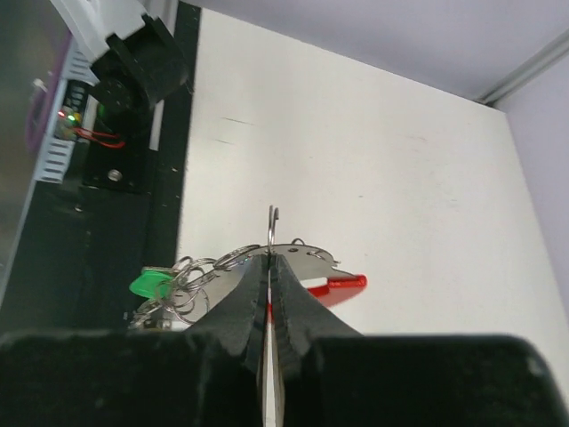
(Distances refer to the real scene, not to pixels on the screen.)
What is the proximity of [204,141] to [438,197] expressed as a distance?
41.7 cm

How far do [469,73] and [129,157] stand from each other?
738 millimetres

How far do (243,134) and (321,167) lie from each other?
0.13 meters

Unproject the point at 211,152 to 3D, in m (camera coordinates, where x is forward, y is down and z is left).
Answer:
(0.526, -0.084, 0.101)

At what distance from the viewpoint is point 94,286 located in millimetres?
403

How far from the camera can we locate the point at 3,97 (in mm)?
438

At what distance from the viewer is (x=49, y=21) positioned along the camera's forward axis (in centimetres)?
49.9

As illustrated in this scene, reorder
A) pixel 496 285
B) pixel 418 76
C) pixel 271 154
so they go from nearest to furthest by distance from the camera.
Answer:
pixel 271 154, pixel 496 285, pixel 418 76

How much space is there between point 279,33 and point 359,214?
0.39 metres

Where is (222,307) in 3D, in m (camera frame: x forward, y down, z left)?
(0.093, 0.023, 0.015)

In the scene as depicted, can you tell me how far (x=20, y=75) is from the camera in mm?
457

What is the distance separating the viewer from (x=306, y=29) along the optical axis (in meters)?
0.73

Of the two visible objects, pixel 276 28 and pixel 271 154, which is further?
pixel 276 28

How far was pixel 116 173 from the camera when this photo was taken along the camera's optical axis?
451mm

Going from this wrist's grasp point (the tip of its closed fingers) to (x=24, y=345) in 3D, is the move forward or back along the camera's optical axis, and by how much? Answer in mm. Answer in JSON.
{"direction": "back", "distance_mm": 117}

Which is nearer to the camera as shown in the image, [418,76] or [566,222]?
[566,222]

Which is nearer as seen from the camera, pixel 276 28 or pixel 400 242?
pixel 400 242

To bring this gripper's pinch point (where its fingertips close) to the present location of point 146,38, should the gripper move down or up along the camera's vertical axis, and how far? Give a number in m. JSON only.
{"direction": "up", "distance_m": 0.193}

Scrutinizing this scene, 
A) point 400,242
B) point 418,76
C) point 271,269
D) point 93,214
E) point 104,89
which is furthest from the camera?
point 418,76

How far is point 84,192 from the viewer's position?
1.422ft

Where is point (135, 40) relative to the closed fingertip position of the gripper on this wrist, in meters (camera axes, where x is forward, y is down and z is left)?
(0.225, -0.190, 0.141)

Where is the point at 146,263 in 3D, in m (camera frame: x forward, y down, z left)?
(0.438, 0.058, 0.160)

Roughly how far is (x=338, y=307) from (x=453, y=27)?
584mm

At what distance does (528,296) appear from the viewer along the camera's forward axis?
68.1cm

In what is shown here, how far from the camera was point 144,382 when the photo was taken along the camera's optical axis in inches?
1.19

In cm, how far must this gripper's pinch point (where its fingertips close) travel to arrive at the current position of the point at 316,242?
39.6

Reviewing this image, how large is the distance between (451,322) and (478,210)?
23.7 centimetres
